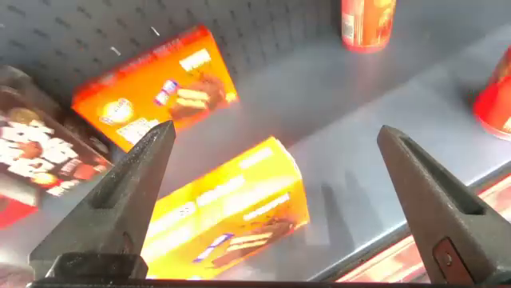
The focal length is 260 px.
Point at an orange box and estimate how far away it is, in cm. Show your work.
Pixel: (172, 85)
Edge pixels: (96, 127), (222, 60)
Size in pixels = sqrt((222 - 96)^2 + (127 - 60)^2) = 143 px
Physical size ≈ 17.4 cm
Distance from the camera = focal length * physical size / size in pixels = 260 * 17.4 / 143 = 31.6 cm
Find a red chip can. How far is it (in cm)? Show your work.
Pixel: (366, 14)
Edge pixels: (341, 26), (391, 26)
Size in pixels = 391 - 341 = 50 px
Physical size ≈ 6.5 cm
Distance from the camera = focal length * physical size / size in pixels = 260 * 6.5 / 50 = 33.8 cm
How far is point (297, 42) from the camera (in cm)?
40.4
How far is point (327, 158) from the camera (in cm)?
29.1
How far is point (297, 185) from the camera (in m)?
0.18
